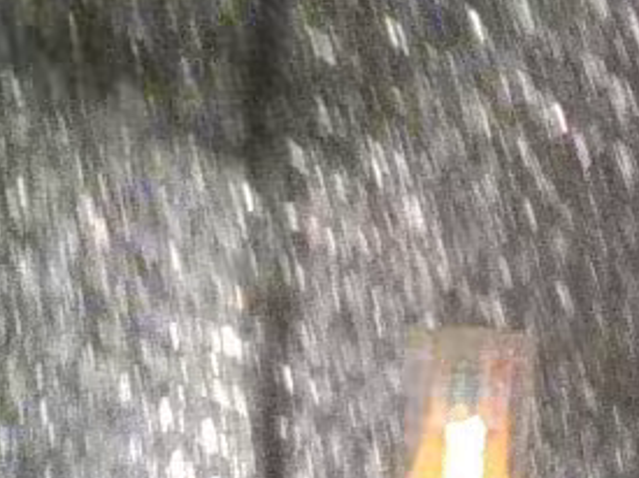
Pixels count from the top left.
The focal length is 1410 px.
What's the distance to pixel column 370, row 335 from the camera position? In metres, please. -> 0.255
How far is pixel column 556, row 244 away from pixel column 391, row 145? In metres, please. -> 0.037
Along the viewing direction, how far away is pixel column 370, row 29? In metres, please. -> 0.229
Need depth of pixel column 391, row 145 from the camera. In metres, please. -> 0.239
